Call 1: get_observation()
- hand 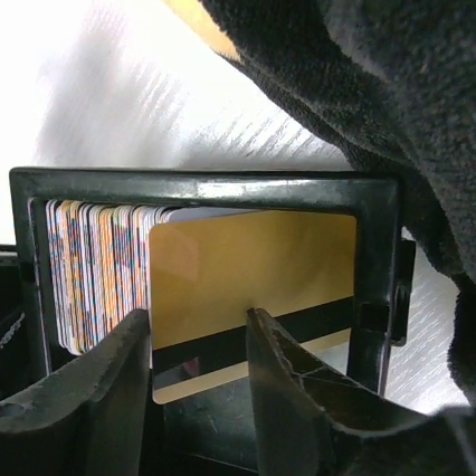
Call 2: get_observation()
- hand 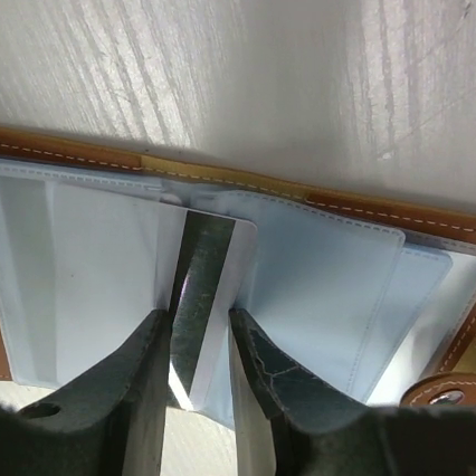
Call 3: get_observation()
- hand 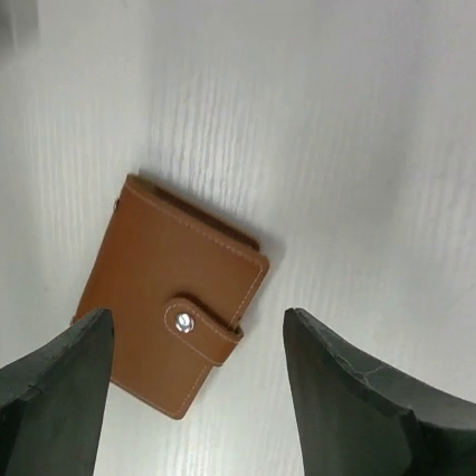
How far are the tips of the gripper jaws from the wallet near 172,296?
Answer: 83 millimetres
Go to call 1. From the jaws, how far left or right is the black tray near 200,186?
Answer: 1 millimetre to the right
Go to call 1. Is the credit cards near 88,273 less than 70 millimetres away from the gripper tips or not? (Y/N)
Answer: Y
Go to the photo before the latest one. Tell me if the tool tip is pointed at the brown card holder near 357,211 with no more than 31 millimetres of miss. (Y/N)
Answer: N
